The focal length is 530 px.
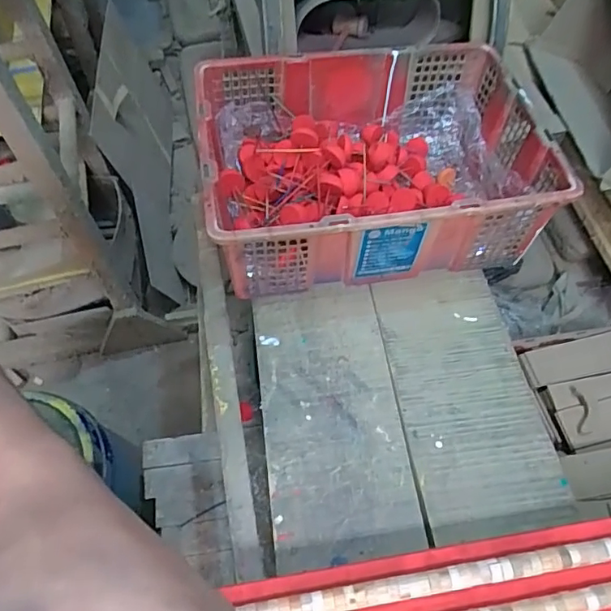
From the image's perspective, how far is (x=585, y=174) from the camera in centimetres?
123.2

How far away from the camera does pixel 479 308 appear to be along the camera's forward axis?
0.777m

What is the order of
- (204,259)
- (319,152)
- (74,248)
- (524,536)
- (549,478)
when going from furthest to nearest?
(74,248) → (204,259) → (319,152) → (549,478) → (524,536)

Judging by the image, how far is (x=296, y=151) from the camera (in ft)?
2.506

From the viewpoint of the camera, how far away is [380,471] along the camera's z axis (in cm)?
65.2

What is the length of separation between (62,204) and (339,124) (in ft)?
1.621

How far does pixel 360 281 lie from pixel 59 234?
1.947 ft

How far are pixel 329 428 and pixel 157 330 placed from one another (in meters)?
0.795

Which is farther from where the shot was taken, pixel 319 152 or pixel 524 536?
pixel 319 152

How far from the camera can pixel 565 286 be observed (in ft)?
4.968

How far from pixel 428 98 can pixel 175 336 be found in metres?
0.866

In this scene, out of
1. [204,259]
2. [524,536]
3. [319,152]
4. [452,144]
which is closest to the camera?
[524,536]

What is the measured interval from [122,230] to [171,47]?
114.2 cm

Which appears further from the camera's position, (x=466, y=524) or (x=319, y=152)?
(x=319, y=152)

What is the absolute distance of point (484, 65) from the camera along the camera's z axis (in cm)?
88.4

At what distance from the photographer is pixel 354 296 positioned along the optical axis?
79.1 cm

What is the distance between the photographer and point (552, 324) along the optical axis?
1.459 metres

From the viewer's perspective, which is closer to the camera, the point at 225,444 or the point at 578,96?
the point at 225,444

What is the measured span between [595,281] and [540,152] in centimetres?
94.9

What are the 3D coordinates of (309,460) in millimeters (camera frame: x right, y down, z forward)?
(5, 192, 655)

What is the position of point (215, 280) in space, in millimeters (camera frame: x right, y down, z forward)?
(-143, -40, 840)

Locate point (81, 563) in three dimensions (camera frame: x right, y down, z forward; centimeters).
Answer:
(-7.1, 8.1, 16.6)

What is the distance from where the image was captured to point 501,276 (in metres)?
1.453
